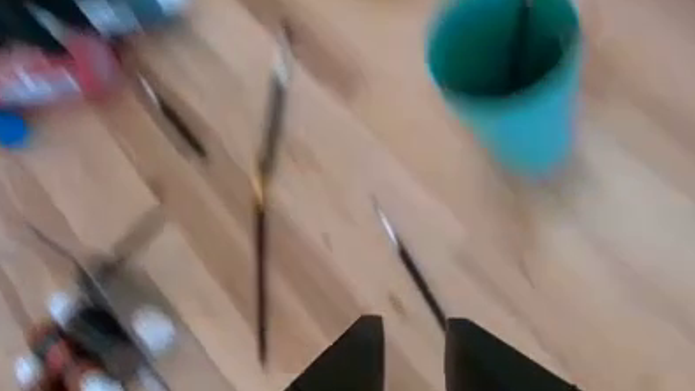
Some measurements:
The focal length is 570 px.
Operator: How far away from the viewer does the point at (234, 67) sit? (in mm)
Robot: 519 millimetres from the camera.
Operator: Find the distance between the point at (570, 169) and the point at (613, 191). (in mm)
Robot: I'd say 31 millimetres.
Operator: What's the range from the camera to the point at (141, 18)? (in mm)
Robot: About 540 millimetres.
Operator: What's the distance to the point at (243, 30) from the camera position? (in mm)
Robot: 526 millimetres, roughly.
Operator: How far does the point at (206, 300) lie from the point of view of this shot? (in mm)
Robot: 472 millimetres or so.
Operator: Work out how far the point at (570, 169) is from the camera's viewpoint. (in mm)
Robot: 385 millimetres.
Operator: From this vantage point, how far off is the point at (586, 295)? (in mm)
Robot: 361 millimetres.
Operator: camera to the point at (613, 191) distance pls
(in mm)
Robot: Around 371 millimetres.
